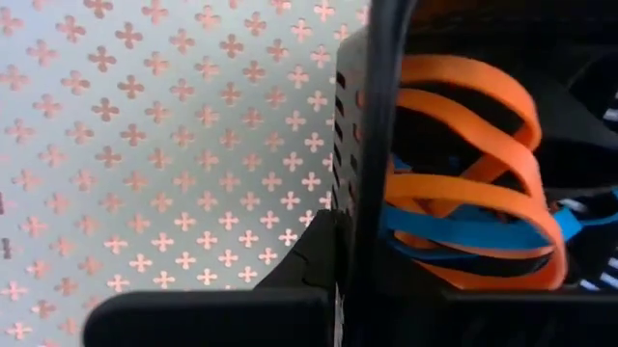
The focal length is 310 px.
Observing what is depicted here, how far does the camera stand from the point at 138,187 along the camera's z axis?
0.109 m

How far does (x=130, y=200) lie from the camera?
0.109 meters

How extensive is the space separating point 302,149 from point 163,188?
52mm

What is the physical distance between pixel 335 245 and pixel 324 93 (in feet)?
0.206

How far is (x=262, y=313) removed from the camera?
3.3 centimetres

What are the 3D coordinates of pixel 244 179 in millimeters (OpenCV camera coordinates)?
(-24, 3, 118)

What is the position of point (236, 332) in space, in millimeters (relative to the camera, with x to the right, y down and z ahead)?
(-8, 17, 34)

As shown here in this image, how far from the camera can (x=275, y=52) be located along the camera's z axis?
0.367 feet

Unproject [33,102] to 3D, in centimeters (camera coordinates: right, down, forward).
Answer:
(-8.7, -2.2, 9.8)

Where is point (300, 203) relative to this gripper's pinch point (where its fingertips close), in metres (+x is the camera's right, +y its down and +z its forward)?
(-0.013, -0.006, 0.017)

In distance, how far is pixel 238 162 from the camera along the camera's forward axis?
0.116 m

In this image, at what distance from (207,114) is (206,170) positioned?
0.020 metres

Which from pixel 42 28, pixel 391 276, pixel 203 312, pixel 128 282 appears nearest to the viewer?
pixel 203 312

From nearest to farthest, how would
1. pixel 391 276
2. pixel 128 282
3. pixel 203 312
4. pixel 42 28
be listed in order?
pixel 203 312 < pixel 391 276 < pixel 42 28 < pixel 128 282

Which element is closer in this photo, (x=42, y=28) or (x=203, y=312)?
(x=203, y=312)

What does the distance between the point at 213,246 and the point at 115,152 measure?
0.048 metres

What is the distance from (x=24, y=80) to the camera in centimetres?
9.7

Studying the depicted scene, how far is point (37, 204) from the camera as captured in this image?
103mm

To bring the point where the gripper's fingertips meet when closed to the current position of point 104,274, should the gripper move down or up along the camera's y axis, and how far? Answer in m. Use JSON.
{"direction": "down", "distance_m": 0.019}

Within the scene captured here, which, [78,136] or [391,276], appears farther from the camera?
[78,136]

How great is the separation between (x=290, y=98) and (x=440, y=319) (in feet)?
0.304

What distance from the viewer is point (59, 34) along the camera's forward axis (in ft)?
0.316

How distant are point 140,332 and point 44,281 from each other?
0.108 meters

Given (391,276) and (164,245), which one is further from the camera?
(164,245)

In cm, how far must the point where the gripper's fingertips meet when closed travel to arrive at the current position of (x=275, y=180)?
3.0

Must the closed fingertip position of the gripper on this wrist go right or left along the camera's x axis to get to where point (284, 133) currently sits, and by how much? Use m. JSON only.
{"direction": "left", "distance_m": 0.019}

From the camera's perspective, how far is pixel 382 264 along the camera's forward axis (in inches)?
2.70
